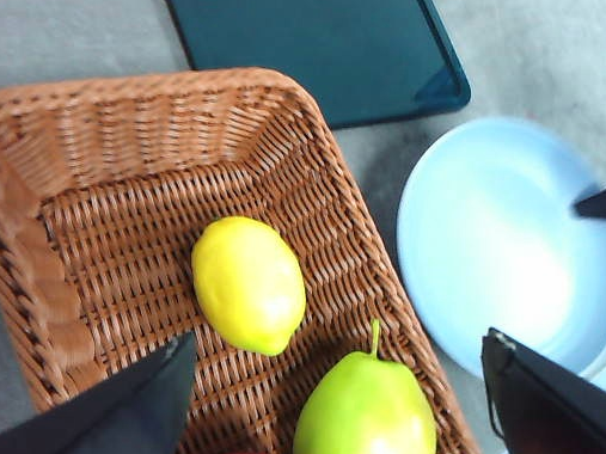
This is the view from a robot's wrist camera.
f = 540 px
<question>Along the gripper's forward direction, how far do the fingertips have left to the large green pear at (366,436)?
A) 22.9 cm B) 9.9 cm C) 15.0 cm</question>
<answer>B)</answer>
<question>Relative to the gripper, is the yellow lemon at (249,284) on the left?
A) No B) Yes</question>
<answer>B)</answer>
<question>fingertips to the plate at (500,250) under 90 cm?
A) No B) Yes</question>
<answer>B)</answer>
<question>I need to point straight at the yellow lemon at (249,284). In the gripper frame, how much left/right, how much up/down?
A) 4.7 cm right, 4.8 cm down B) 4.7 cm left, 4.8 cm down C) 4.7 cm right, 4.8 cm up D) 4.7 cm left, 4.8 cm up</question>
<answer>B)</answer>
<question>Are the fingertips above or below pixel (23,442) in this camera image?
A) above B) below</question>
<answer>A)</answer>
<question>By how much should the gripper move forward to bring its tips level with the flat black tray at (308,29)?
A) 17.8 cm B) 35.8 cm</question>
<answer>B)</answer>
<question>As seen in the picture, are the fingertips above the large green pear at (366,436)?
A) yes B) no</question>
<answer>A)</answer>
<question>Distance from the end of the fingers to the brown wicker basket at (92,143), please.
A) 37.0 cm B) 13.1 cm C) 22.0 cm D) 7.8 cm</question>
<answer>C)</answer>
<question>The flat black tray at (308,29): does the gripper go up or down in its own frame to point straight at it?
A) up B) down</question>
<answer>A)</answer>
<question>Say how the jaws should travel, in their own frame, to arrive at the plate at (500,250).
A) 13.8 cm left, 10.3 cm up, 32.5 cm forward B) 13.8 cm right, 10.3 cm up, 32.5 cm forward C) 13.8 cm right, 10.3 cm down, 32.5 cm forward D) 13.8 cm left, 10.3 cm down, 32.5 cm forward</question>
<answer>C)</answer>
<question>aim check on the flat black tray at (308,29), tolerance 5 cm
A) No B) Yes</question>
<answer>A)</answer>
